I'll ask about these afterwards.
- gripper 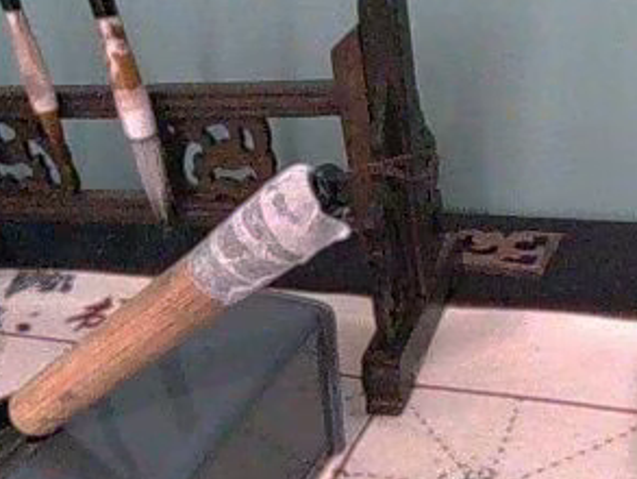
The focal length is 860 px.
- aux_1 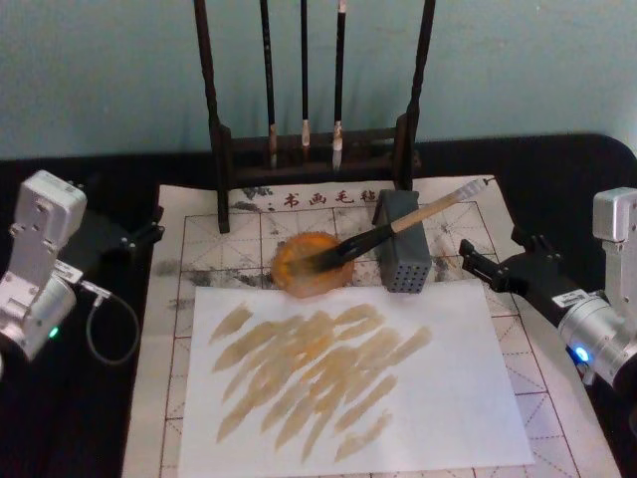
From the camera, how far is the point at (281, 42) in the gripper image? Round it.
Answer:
44 cm
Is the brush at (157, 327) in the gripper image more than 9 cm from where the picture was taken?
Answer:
yes
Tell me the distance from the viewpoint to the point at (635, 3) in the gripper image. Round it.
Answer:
36 cm
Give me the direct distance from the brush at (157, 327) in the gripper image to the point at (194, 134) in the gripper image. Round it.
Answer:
15 cm
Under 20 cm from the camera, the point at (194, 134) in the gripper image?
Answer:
no
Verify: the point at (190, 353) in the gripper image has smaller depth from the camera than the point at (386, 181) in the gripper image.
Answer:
yes
